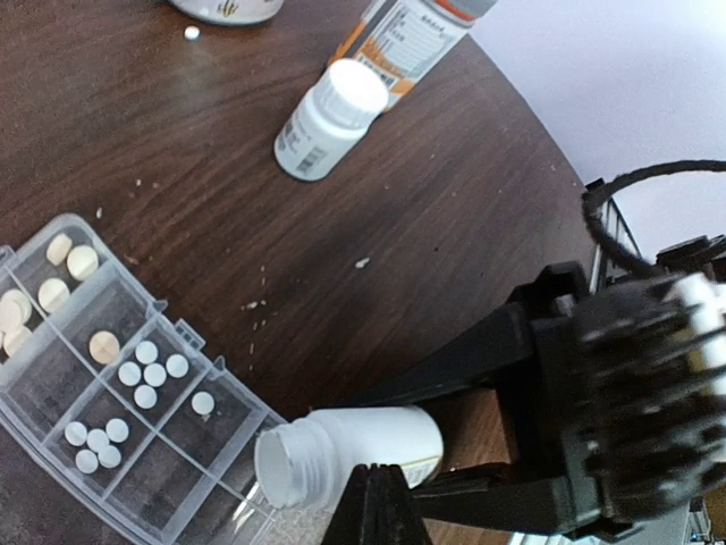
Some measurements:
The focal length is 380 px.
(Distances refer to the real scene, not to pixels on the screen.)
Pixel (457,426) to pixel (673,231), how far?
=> about 51 centimetres
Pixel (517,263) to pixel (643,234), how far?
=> about 38 centimetres
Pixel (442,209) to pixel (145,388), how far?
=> about 20 centimetres
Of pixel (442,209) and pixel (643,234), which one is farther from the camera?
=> pixel (643,234)
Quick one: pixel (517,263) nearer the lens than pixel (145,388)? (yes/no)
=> no
